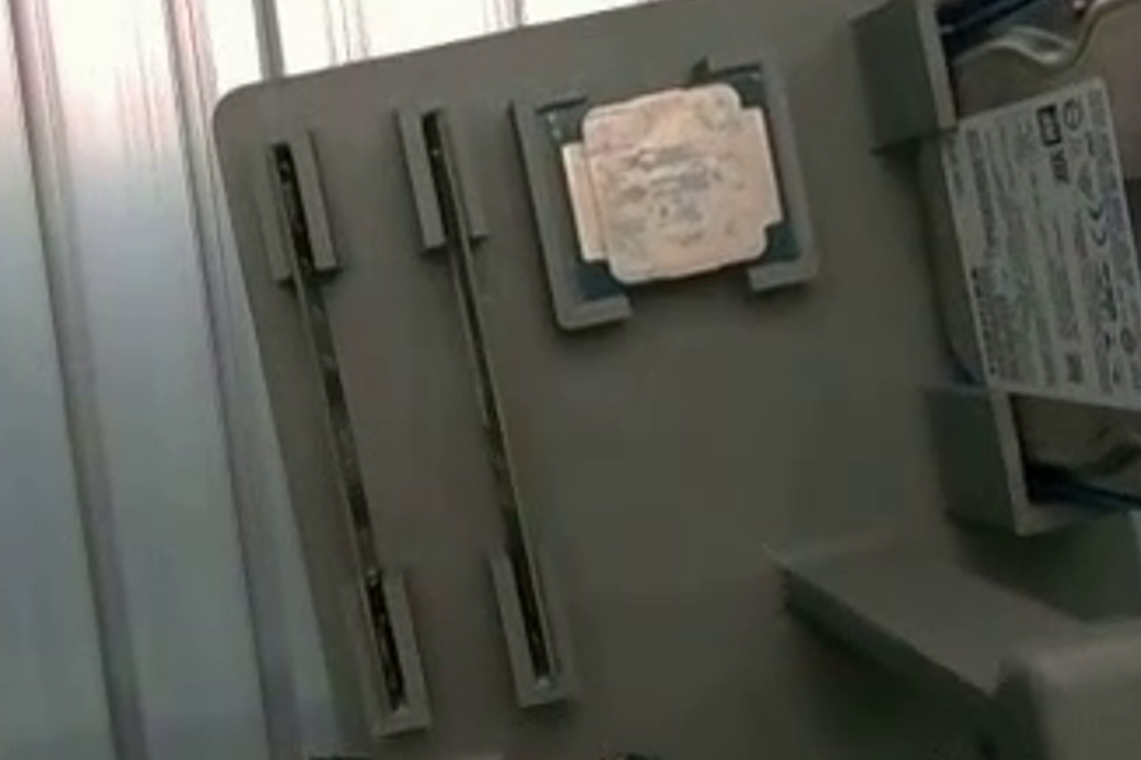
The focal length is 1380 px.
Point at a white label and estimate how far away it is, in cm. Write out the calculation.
Location: (1034, 173)
Endpoints: (1019, 102), (1077, 401)
Size in the image = sqrt((1077 - 1019)^2 + (401 - 102)^2) = 305 px
Actual size ≈ 6.2 cm
Depth = focal length * actual size / size in the image = 1380 * 6.2 / 305 = 28.1 cm
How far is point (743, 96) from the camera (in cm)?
32.9
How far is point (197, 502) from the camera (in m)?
0.352
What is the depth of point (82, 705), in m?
0.354
